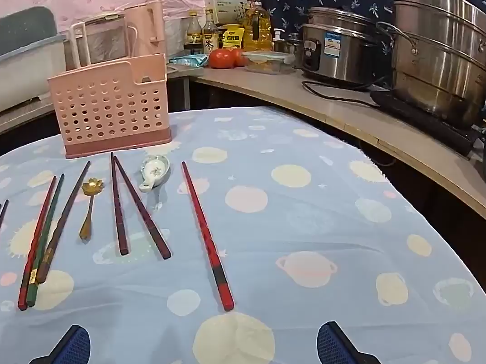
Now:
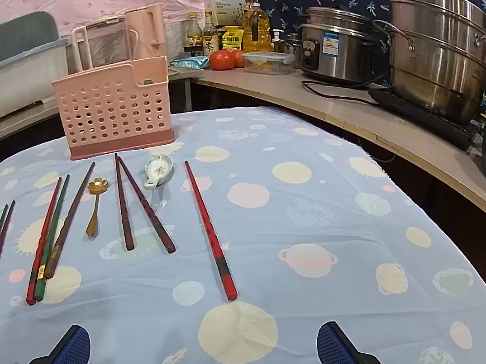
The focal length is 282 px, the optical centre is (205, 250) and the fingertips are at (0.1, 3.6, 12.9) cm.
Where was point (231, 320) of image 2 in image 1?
[227, 332]
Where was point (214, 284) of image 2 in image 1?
[210, 293]
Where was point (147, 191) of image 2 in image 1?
[143, 194]
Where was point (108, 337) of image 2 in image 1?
[101, 347]
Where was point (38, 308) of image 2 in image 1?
[30, 314]
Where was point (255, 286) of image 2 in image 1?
[252, 295]
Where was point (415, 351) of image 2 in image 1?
out of view
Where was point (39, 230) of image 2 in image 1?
[31, 231]
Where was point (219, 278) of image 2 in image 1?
[215, 287]
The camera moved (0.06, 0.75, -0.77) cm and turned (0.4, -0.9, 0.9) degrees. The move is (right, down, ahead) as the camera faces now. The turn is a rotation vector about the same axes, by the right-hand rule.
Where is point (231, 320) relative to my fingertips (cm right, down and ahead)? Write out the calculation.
Same point in image 1: (227, 332)
Lens distortion: small
Corrected for the turn = (227, 332) rotated by (-0.4, 0.9, -0.9) degrees = (233, 334)
Disparity in y = 334 − 320 = 14 px
Pixels from centre = 334 − 250 = 84 px
Depth = (focal length × move down − pixels from centre × move ahead) ÷ disparity = (282 × 0.75 − 84 × (-0.77)) ÷ 14 = (211.5 − (-64.68)) ÷ 14 = 276.18 ÷ 14 = 19.7 cm
Right of the camera ≈ 1.9 cm
Down from the camera ≈ 5.1 cm
Offset = (right, down, depth) − fingertips = (1.9, 5.1, 19.7) − (0.1, 3.6, 12.9) = (1.8, 1.5, 6.8) cm
Between the fingers? no
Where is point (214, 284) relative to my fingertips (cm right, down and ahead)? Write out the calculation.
Same point in image 1: (210, 293)
Lens distortion: small
Corrected for the turn = (210, 293) rotated by (-0.4, 0.9, -0.9) degrees = (215, 295)
Disparity in y = 295 − 284 = 11 px
Pixels from centre = 295 − 250 = 45 px
Depth = (focal length × move down − pixels from centre × move ahead) ÷ disparity = (282 × 0.75 − 45 × (-0.77)) ÷ 11 = (211.5 − (-34.65)) ÷ 11 = 246.15 ÷ 11 = 22.4 cm
Right of the camera = (x − centre x) × depth ÷ focal length = (214 − 205) × 22.4 ÷ 282 = 0.7 cm
Down from the camera = (y − centre y) × depth ÷ focal length = (284 − 250) × 22.4 ÷ 282 = 2.7 cm
Offset = (right, down, depth) − fingertips = (0.7, 2.7, 22.4) − (0.1, 3.6, 12.9) = (0.6, -0.9, 9.5) cm
Between the fingers? no
